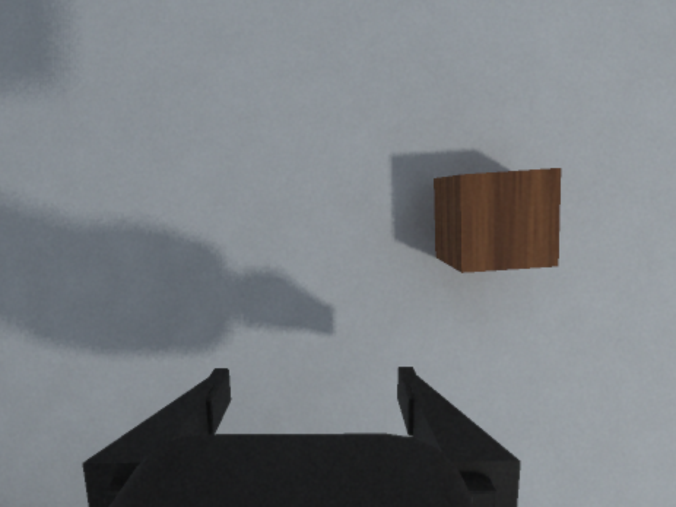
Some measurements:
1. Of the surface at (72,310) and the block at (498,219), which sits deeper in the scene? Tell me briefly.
The surface at (72,310), it's more distant.
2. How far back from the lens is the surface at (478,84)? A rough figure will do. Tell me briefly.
Estimated at 208 mm.
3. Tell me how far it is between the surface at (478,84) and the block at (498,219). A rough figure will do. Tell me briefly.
Looks like 79 mm.
